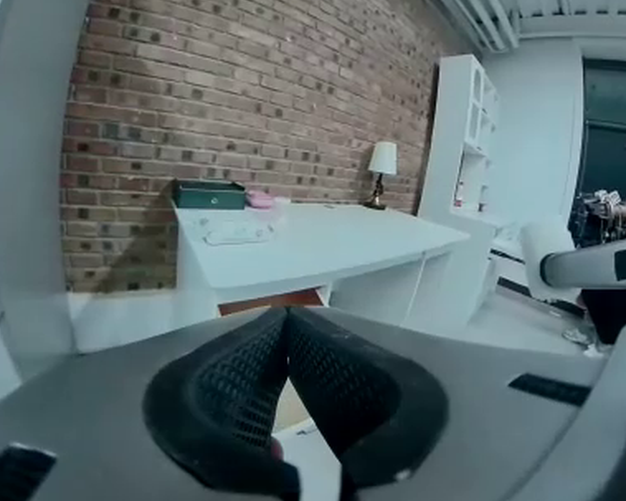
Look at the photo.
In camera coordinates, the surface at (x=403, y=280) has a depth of 1153 mm.
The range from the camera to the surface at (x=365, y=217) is 1245 mm.
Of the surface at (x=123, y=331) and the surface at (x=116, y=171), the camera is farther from the surface at (x=123, y=331).
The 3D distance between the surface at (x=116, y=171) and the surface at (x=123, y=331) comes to 690 mm.
